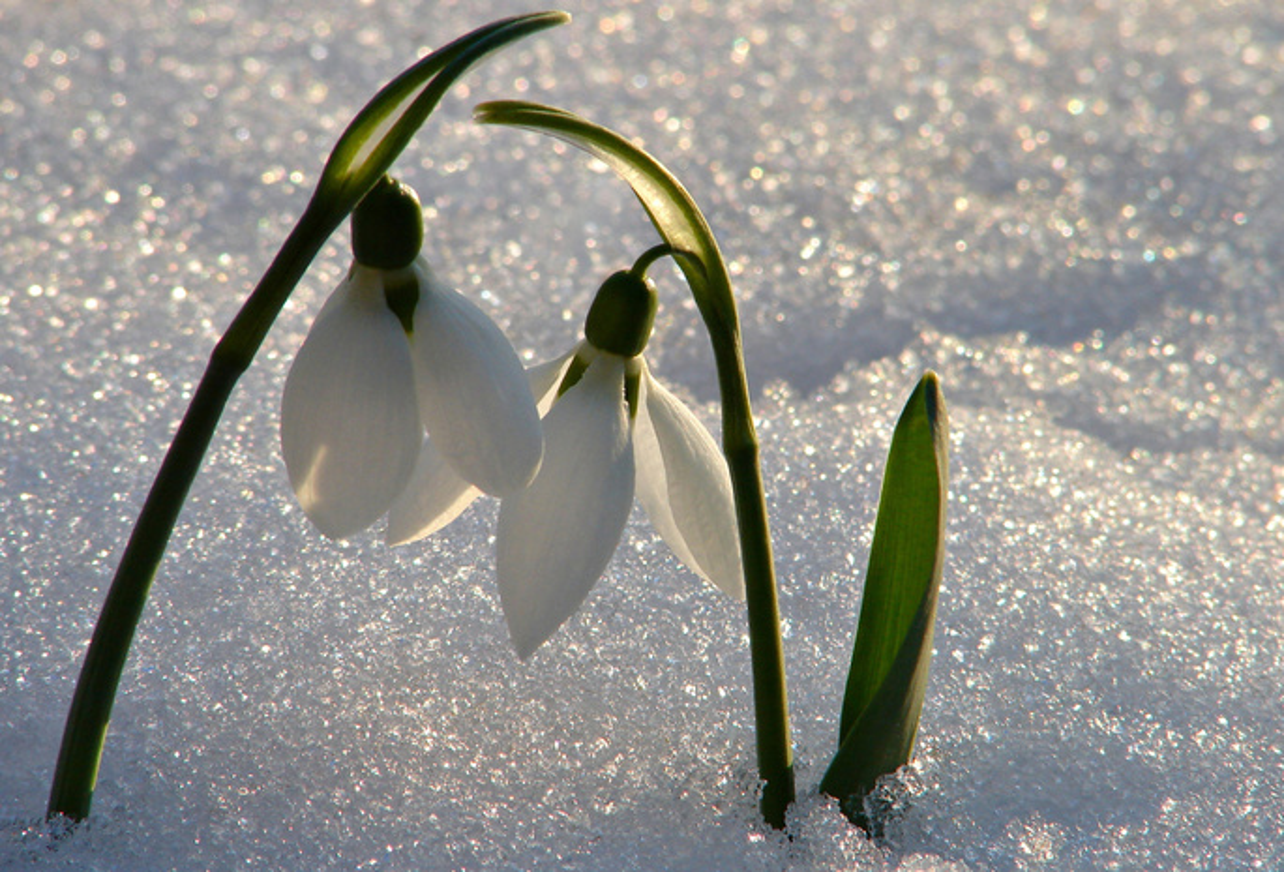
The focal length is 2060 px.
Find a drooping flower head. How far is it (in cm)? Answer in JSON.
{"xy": [595, 475], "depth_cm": 15.1}
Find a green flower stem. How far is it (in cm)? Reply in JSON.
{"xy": [233, 362], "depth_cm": 14.9}
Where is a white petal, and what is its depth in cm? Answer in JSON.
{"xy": [568, 509], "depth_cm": 15.1}
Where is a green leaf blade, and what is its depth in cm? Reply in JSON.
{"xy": [896, 604], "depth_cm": 16.6}
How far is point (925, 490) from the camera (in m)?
0.163
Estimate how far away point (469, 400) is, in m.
0.147
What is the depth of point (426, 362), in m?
0.147
